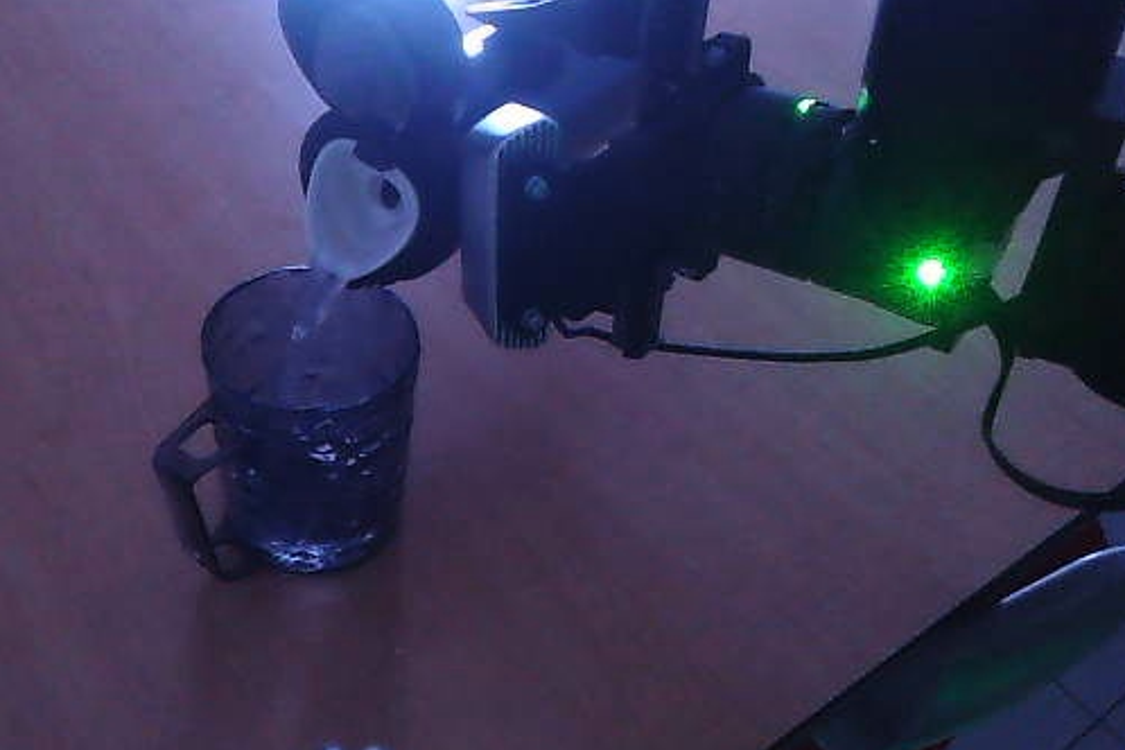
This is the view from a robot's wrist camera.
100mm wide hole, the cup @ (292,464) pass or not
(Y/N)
Y.
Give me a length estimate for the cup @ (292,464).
Around 114mm.
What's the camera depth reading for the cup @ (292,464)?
Around 359mm.
